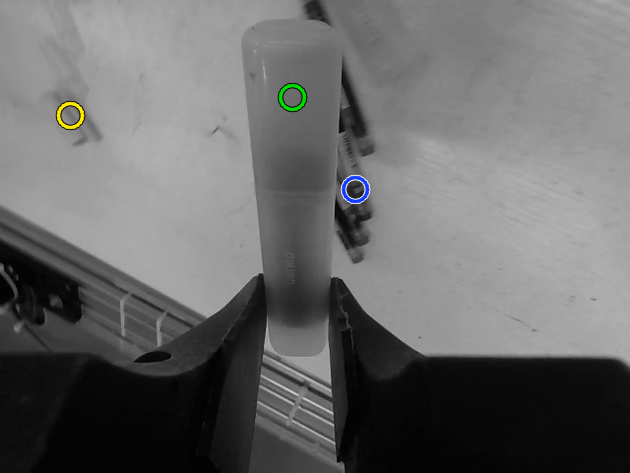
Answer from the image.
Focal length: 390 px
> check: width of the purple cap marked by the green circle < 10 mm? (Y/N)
N.
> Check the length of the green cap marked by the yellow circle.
~43 mm.
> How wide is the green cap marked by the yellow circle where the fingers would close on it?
~24 mm.
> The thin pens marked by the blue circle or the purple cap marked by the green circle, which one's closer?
The purple cap.
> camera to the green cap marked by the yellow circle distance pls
~284 mm.
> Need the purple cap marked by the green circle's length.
~41 mm.
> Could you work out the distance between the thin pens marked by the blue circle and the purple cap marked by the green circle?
~151 mm.
